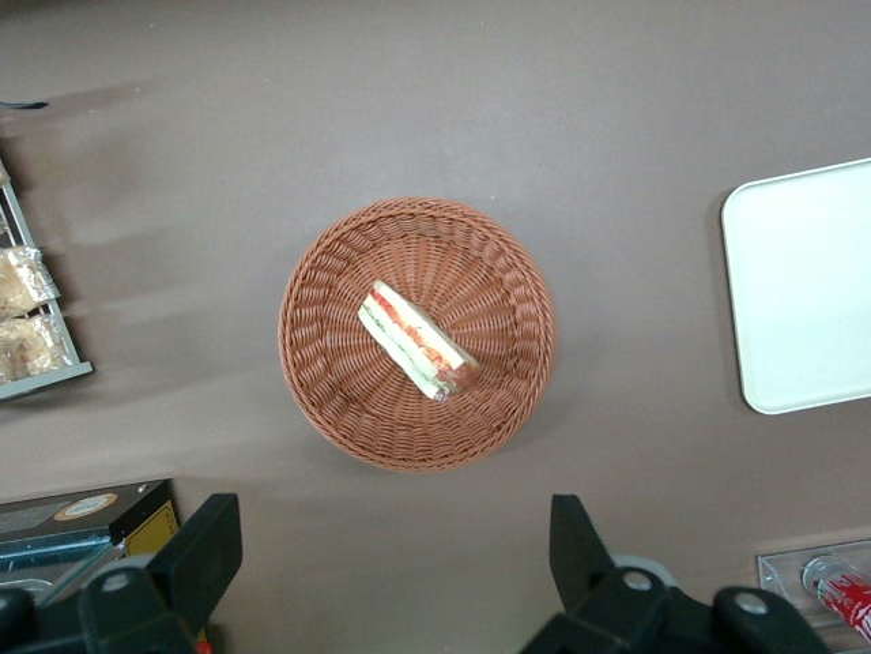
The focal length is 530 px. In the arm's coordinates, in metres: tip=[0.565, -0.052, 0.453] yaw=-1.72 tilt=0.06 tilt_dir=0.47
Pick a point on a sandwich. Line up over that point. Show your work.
Sandwich: pixel (415, 341)
Going straight down, the gripper lands at: (437, 347)
Error right in the image: about -0.022 m
Error up in the image: about 0.005 m
Image right, in the arm's axes = (cos(yaw), sin(yaw)) = (cos(-1.72), sin(-1.72)) = (-0.149, -0.989)
Image up, in the arm's axes = (-sin(yaw), cos(yaw)) = (0.989, -0.149)
Move = error right * image right + error up * image up = -0.022 * (-0.149, -0.989) + 0.005 * (0.989, -0.149) = (0.008, 0.021) m
New position = tip + move = (0.565, -0.052) + (0.008, 0.021) = (0.573, -0.031) m
Length of the move = sqrt(0.008^2 + 0.021^2) = 0.022 m
Lined up already (within 0.02 m)? 0.022 >= 0.02, so no
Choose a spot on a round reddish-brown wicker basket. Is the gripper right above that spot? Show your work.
Round reddish-brown wicker basket: pixel (313, 368)
Going straight down, the gripper lands at: (437, 347)
Error right in the image: about -0.143 m
Error up in the image: about -0.034 m
Image right, in the arm's axes = (cos(yaw), sin(yaw)) = (cos(-1.72), sin(-1.72)) = (-0.149, -0.989)
Image up, in the arm's axes = (-sin(yaw), cos(yaw)) = (0.989, -0.149)
Move = error right * image right + error up * image up = -0.143 * (-0.149, -0.989) + (-0.034) * (0.989, -0.149) = (-0.012, 0.146) m
New position = tip + move = (0.565, -0.052) + (-0.012, 0.146) = (0.553, 0.094) m
Length of the move = sqrt((-0.012)^2 + 0.146^2) = 0.146 m
Lined up (within 0.02 m)? 0.146 >= 0.02, so no
